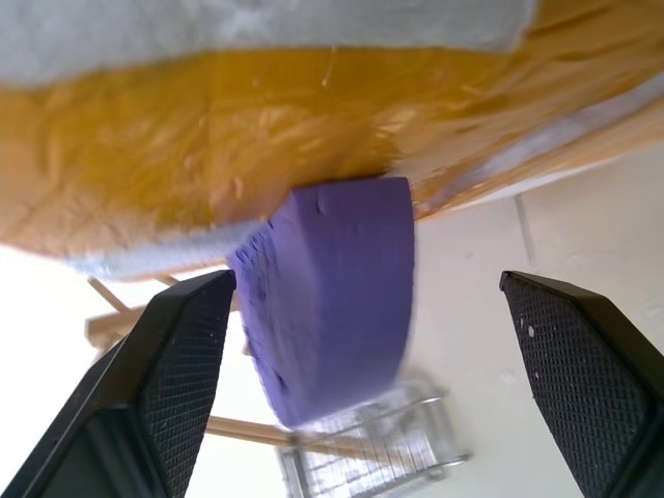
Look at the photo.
<question>For this image, determine the depth of the purple block. (in centimetres) Roughly is fine. Don't use digits. It may not be in the frame, in which case answer none.</question>
<answer>eight centimetres</answer>
<question>Give me the range from the camera to the spot at pixel (161, 384). (in centimetres) Roughly is fine. Don't use digits.</question>
<answer>six centimetres</answer>
